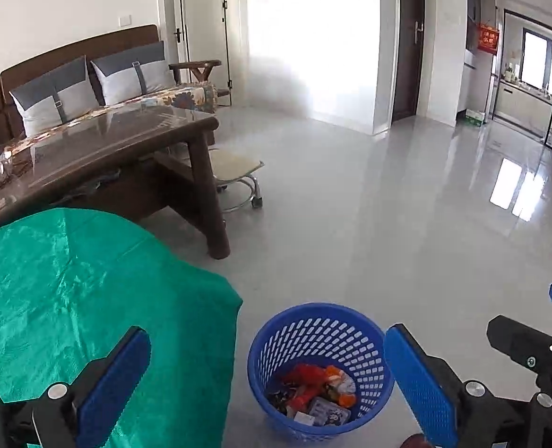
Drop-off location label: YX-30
what depth is the spot at (275,160) at
(Unit: feet)
Answer: The camera is 5.6 ft from the spot at (275,160).
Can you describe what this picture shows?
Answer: A gripper is in a bright room with a shiny floor, a dark wooden table and bench, a green covering, and a blue basket holding some small items.
I need the depth offset of the spot at (175,94) relative to the blue perforated plastic basket at (318,367), please. (Unit: feet)
Answer: by 3.3 ft
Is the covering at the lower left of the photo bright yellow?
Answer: No, that covering is green.
Depth of the spot at (215,13) from the viewer, in feet?
Answer: It's roughly 8.2 ft from the lens.
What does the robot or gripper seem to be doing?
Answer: It seems to be putting items into the basket or taking them out.
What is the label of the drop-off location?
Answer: The drop-off location label is YX-30.
From the camera's point of view, which is nearer: the spot at (465,240) or the spot at (411,42)?
Answer: Looks like the spot at (465,240).
